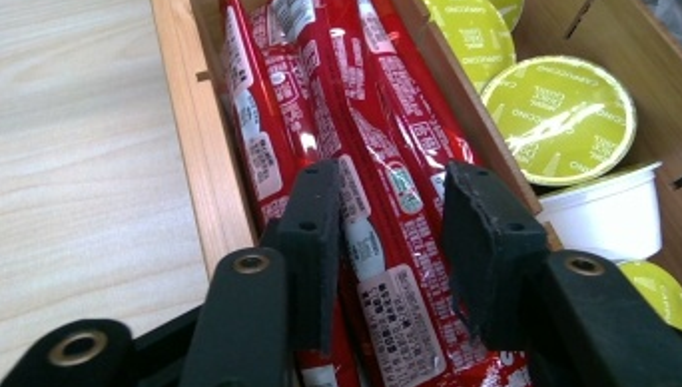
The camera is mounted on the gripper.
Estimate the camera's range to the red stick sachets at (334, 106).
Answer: 119 mm
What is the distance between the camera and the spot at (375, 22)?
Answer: 137 mm
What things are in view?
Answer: Red stick packets, green-lidded capsules, a wooden organizer, a light wood-grain surface and black gripper fingers
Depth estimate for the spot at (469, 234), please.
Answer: 81 mm
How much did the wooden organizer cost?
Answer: The photo can't show what it cost, so I can't tell.
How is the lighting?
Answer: The scene is brightly lit, with shiny glare on some of the packaging.
